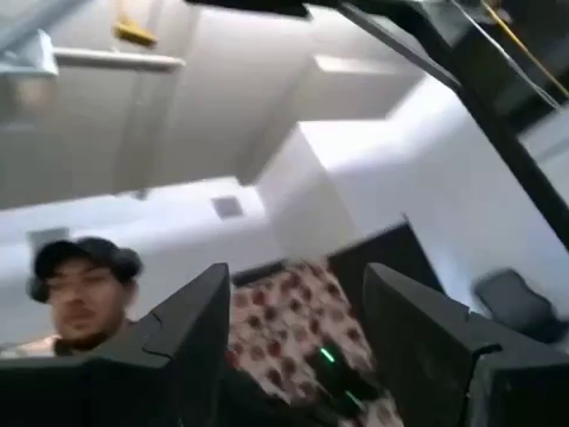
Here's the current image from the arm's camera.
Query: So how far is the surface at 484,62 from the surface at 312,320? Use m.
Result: It's about 2.96 meters.
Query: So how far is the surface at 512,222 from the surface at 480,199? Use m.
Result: It's about 0.34 meters.
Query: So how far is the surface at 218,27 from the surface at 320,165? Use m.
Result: It's about 1.43 meters.
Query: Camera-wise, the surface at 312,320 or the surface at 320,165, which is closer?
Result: The surface at 312,320, it seems.
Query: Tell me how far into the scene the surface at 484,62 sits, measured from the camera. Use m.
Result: I'd estimate 3.64 meters.
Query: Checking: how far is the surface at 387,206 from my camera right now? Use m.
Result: Estimated at 3.48 meters.
